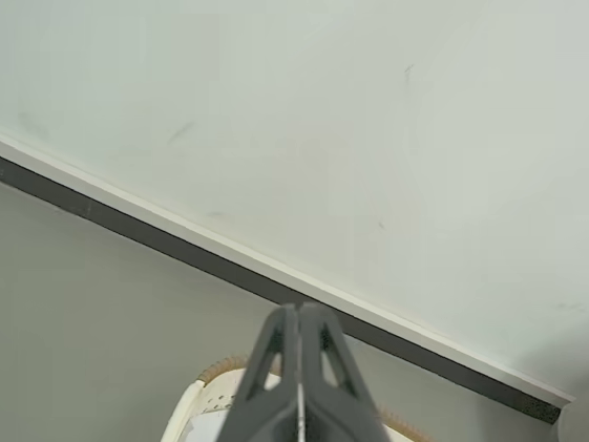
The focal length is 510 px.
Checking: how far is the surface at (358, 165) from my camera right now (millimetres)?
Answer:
650 millimetres
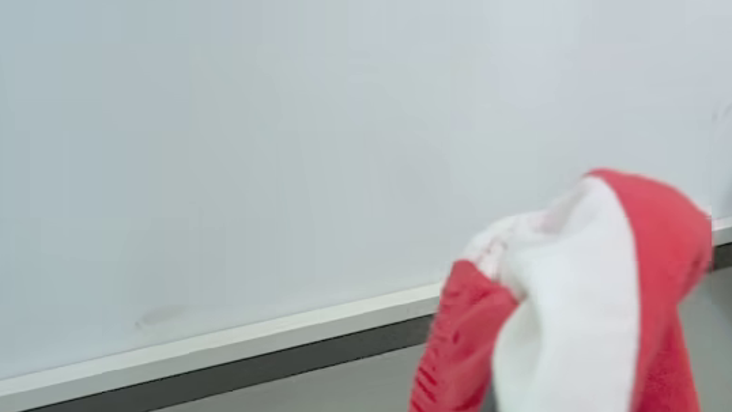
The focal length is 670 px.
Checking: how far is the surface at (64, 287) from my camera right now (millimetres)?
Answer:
524 millimetres
